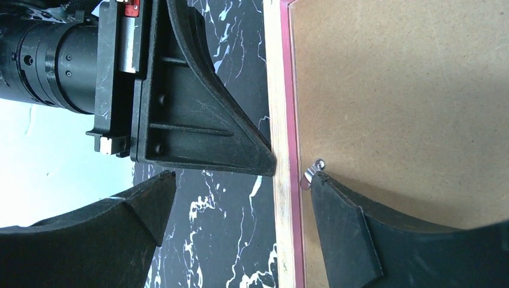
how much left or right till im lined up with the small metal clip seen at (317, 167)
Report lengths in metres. 0.044 m to the right
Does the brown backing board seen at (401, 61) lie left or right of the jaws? right
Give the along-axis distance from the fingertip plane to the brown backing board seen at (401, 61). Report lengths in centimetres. approximately 2.0 cm
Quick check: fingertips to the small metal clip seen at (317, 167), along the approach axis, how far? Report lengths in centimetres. approximately 0.6 cm
